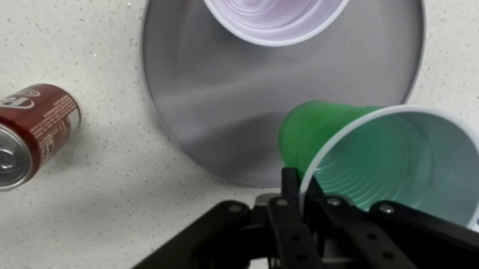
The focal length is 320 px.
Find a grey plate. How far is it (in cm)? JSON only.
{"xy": [228, 84], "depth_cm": 31.4}
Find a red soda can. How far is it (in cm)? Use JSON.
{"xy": [9, 136], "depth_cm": 21.1}
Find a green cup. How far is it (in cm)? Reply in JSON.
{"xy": [397, 153], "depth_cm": 20.0}
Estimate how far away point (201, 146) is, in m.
0.334
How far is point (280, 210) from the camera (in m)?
0.120
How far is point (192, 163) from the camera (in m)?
0.348
